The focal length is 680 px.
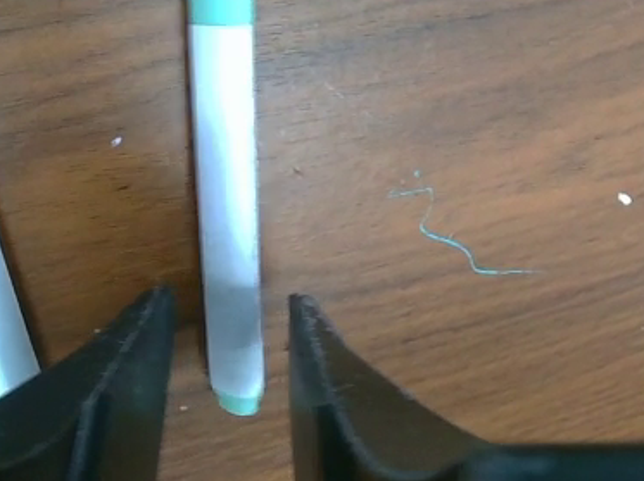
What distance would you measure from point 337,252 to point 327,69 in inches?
1.80

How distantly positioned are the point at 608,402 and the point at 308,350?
0.518 feet

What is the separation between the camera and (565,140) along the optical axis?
0.185 meters

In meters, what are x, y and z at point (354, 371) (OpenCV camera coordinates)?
(0.005, 0.020, 0.107)

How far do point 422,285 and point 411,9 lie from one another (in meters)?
0.072

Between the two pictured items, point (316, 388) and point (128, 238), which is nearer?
point (316, 388)

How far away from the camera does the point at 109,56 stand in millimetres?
130

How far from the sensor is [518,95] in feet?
0.569

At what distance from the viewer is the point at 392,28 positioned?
15.2 centimetres

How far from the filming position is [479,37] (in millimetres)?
162

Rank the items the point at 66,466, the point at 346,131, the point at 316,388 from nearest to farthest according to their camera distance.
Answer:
the point at 66,466
the point at 316,388
the point at 346,131

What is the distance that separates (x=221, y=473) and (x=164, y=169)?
0.285 feet

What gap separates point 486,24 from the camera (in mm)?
162

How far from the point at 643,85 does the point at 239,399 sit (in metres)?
0.137

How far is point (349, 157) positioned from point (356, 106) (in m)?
0.013

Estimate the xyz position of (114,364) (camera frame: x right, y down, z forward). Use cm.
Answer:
(-3.2, 1.9, 10.2)

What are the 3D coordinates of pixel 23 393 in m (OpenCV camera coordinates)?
(-0.041, 0.021, 0.089)

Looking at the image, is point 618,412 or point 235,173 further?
point 618,412

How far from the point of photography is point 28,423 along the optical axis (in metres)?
0.079

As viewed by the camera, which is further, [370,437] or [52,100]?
[52,100]

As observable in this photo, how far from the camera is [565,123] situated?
0.183 meters

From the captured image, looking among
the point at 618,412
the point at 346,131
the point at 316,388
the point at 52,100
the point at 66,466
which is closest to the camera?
the point at 66,466

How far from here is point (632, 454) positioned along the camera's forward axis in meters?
0.038
